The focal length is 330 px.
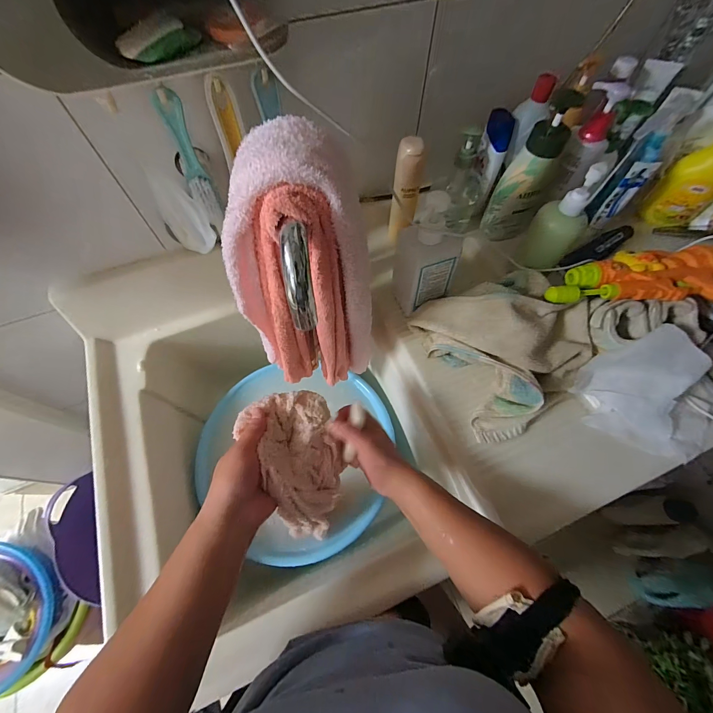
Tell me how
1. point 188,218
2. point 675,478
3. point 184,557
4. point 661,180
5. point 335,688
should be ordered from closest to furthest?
point 335,688, point 184,557, point 188,218, point 661,180, point 675,478

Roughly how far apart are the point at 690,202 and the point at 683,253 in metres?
0.189

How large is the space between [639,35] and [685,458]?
2.382ft

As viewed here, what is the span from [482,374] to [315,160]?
0.376 metres

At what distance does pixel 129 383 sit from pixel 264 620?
0.408 metres

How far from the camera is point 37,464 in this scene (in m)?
0.850

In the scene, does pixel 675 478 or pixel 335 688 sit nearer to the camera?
pixel 335 688

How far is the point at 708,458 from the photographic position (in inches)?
41.58

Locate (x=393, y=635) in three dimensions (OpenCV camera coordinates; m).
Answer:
(0.038, 0.283, 0.331)

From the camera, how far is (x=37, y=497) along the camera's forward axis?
1.286m

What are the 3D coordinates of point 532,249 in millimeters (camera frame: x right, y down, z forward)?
(277, -170, 514)

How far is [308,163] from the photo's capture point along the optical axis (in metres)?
0.241

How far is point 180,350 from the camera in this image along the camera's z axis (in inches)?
23.06

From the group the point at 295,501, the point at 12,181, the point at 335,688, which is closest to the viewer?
the point at 335,688

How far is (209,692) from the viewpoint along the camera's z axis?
334 mm

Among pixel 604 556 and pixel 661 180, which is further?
pixel 604 556

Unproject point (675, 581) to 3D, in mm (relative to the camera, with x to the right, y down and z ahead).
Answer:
(1102, 776, 1125)

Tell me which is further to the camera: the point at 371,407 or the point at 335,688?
the point at 371,407

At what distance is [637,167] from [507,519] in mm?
569

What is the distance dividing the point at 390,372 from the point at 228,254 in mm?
367

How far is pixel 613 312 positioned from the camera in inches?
18.06

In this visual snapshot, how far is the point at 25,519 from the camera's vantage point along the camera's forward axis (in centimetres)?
100.0

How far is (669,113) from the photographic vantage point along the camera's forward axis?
18.64 inches
